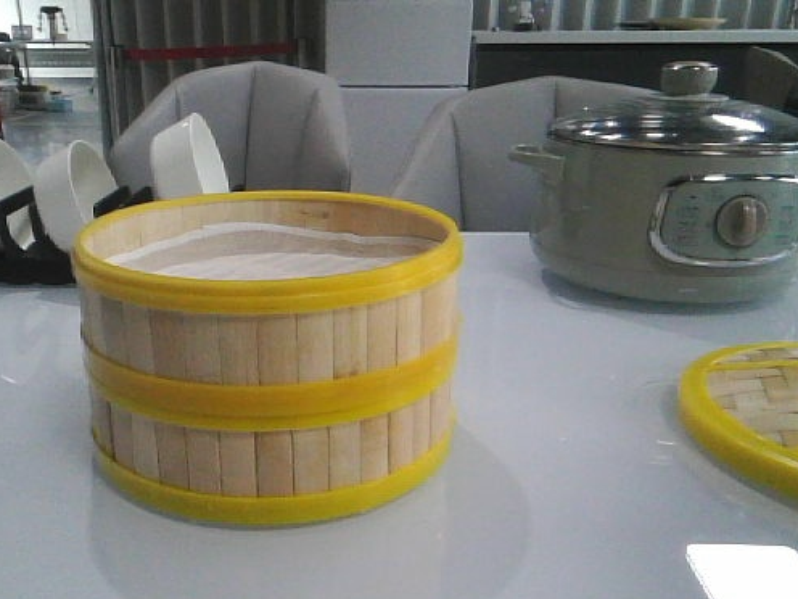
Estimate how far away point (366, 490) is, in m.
0.406
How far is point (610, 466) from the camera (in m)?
0.464
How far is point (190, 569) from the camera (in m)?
0.377
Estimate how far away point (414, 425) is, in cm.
41.8
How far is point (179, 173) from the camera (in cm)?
72.3
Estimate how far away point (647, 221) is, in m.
0.650
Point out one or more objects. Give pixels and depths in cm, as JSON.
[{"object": "woven bamboo steamer lid", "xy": [774, 406], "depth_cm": 45.9}, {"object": "green electric cooking pot", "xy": [660, 224], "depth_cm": 64.2}, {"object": "glass pot lid", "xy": [689, 110], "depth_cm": 69.8}]
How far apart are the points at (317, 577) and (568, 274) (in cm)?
44.9
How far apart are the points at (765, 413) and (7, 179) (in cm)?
74.9
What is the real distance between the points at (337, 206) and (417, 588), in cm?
28.5
